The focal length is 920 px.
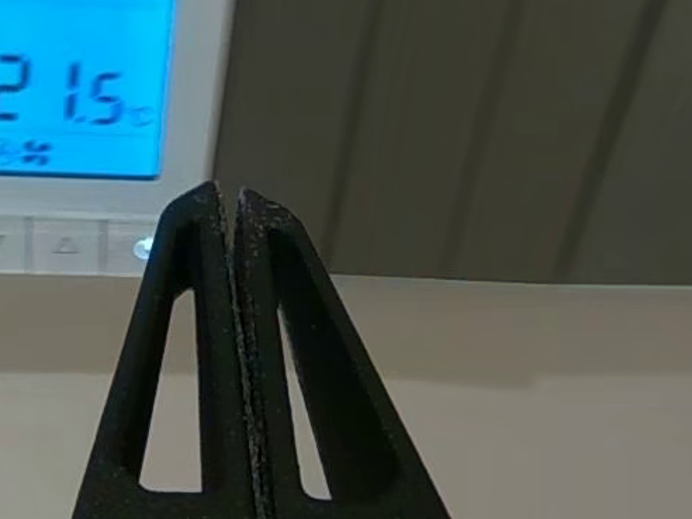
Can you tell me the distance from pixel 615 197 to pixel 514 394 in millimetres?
75

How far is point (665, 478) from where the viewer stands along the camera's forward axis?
30.9 cm

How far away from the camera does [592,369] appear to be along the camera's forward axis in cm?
27.3

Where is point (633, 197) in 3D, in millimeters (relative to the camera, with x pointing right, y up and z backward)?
(62, 14, -221)

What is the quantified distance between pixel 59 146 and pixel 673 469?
0.719 ft

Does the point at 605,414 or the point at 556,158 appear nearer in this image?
the point at 556,158

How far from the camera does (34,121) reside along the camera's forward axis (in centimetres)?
17.5

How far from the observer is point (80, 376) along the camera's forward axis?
9.26 inches

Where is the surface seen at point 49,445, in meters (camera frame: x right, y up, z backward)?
(-0.083, -0.053, -0.247)

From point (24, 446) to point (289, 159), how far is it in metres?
0.118

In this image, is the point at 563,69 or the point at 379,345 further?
the point at 379,345

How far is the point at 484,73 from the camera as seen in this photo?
0.196m

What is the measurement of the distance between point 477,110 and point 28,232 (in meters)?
0.098

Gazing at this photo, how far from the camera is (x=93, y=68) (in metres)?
0.172

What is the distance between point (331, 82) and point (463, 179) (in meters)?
0.038

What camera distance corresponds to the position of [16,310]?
218 millimetres

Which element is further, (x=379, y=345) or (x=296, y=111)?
(x=379, y=345)

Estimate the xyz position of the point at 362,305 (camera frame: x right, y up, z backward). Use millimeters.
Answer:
(3, -12, -241)

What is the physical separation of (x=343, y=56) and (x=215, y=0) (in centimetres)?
3.0

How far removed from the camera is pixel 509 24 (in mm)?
191

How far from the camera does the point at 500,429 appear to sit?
0.280m
